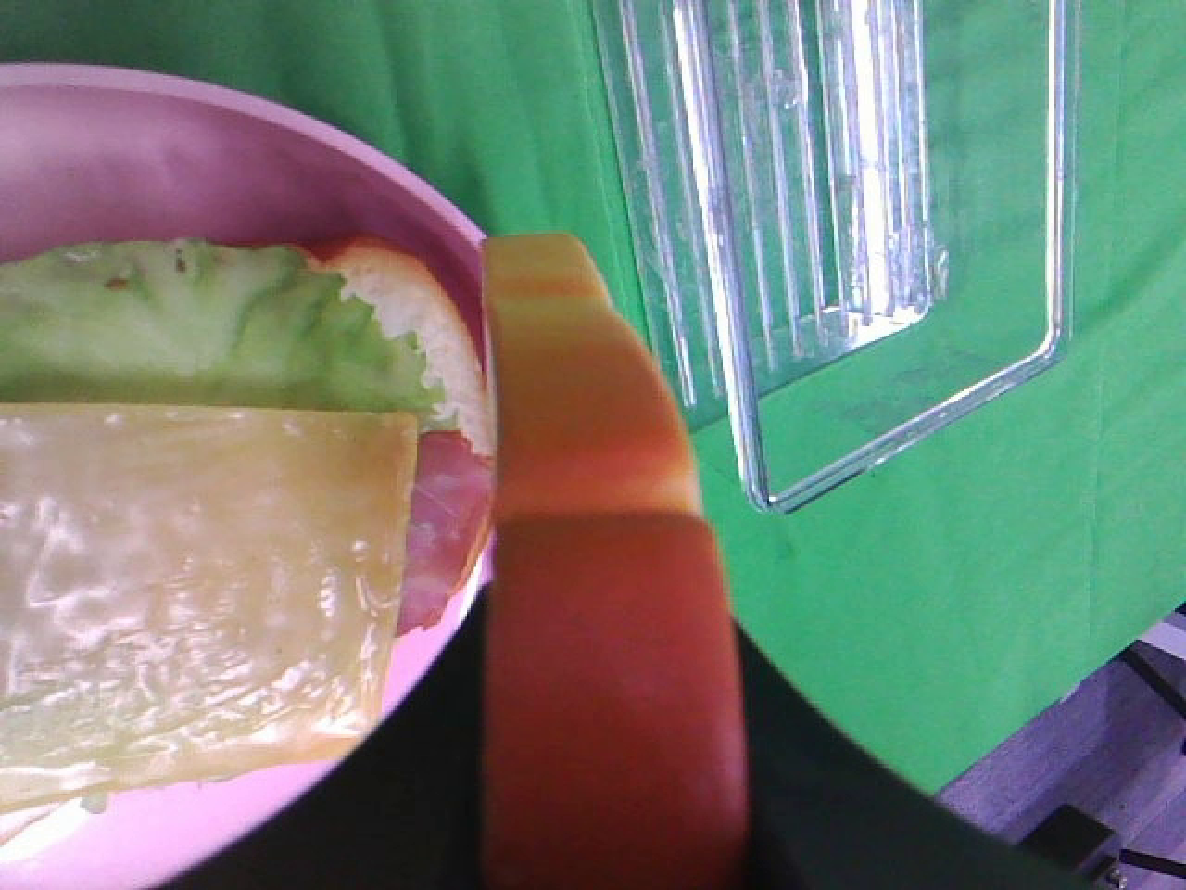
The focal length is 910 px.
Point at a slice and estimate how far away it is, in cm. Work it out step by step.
Pixel: (204, 557)
Edge pixels: (208, 408), (208, 777)
Span in pixels = 777 − 408 = 369 px
Actual span ≈ 8.2 cm
Depth = focal length × actual span / span in pixels = 910 × 8.2 / 369 = 20.2 cm
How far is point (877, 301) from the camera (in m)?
0.314
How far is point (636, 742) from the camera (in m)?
0.067
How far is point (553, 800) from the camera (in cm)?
6.6
